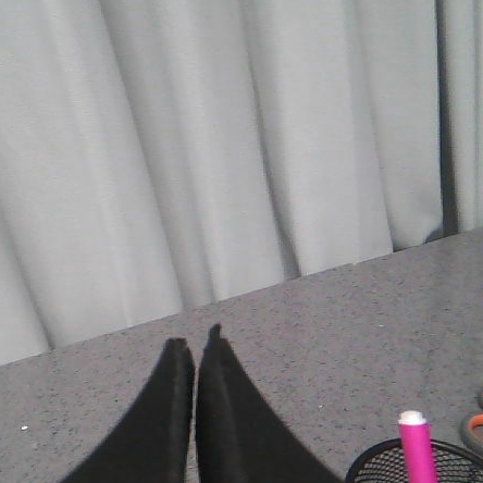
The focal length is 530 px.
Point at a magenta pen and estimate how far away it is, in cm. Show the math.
Pixel: (415, 430)
Endpoints: (405, 461), (432, 457)
Apparent span = sqrt((432 - 405)^2 + (461 - 457)^2) = 27 px
True span: about 1.4 cm
Depth = focal length * true span / apparent span = 530 * 1.4 / 27 = 27.5 cm
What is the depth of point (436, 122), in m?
0.674
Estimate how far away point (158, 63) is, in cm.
54.4
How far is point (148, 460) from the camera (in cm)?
6.9
